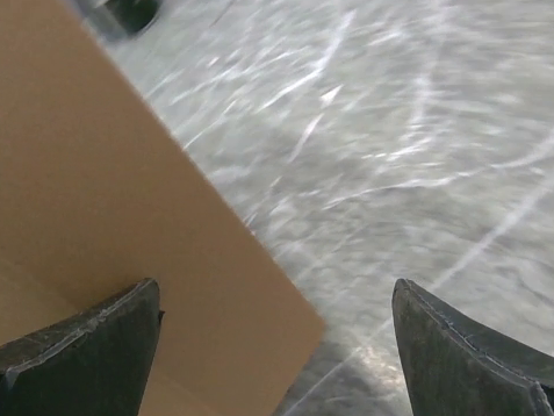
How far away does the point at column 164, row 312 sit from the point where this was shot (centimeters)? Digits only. 16.7
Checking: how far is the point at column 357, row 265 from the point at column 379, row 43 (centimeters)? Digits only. 24.5
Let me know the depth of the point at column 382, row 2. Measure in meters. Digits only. 0.496
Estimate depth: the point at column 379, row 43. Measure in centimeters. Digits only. 46.5
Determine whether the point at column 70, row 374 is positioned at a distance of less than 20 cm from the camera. Yes
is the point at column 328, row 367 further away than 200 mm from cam Yes
